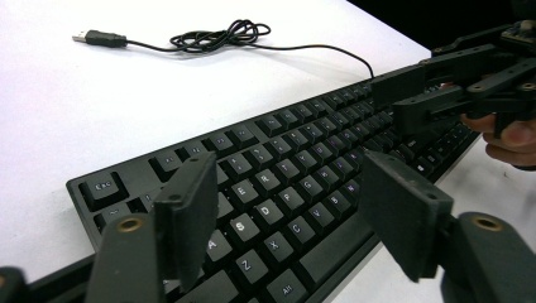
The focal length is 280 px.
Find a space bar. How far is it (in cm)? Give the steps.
Pixel: (322, 260)
Edges: (324, 240), (343, 262)
Size in the image = sqrt((343 - 324)**2 + (262 - 240)**2) = 29 px
True size ~ 1.6 cm
Distance = focal length * true size / size in the image = 280 * 1.6 / 29 = 15.4 cm
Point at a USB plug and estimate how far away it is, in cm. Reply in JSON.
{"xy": [91, 37], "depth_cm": 25.8}
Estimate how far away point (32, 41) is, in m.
0.242
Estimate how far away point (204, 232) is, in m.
0.089
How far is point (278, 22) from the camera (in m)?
0.424
